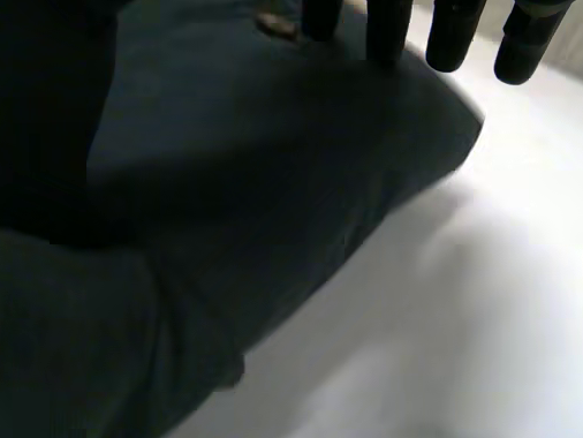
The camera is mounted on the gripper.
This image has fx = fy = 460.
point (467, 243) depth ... 21.4 cm
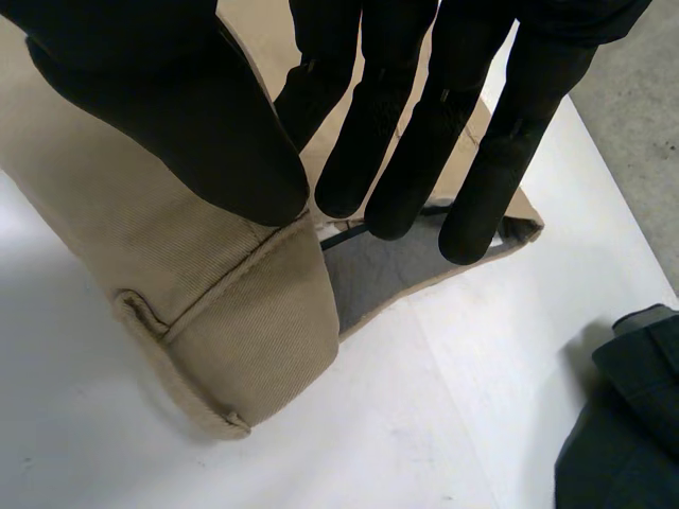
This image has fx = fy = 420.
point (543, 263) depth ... 36.5 cm
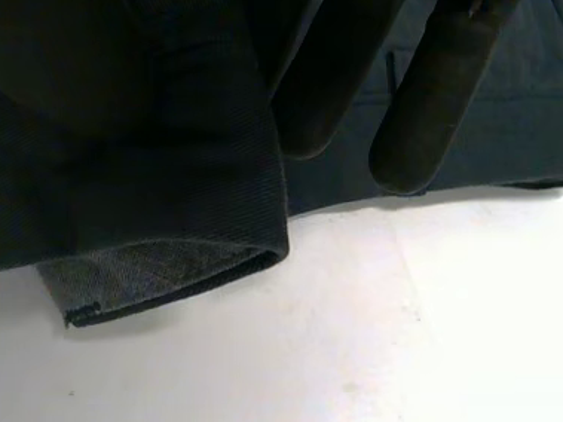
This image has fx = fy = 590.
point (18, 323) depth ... 14.0 cm
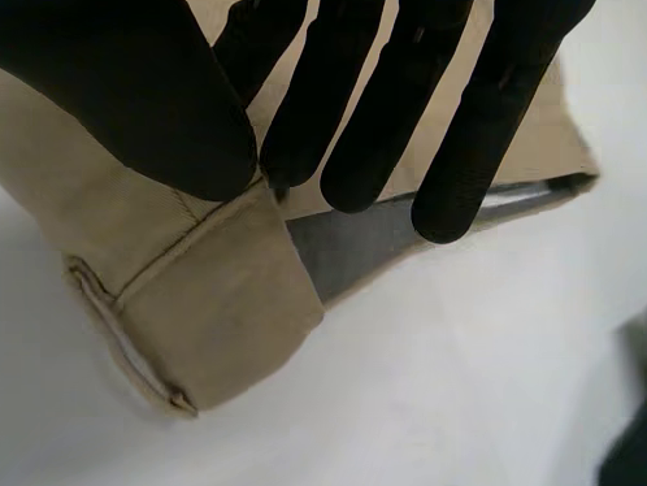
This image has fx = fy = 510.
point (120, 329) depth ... 15.3 cm
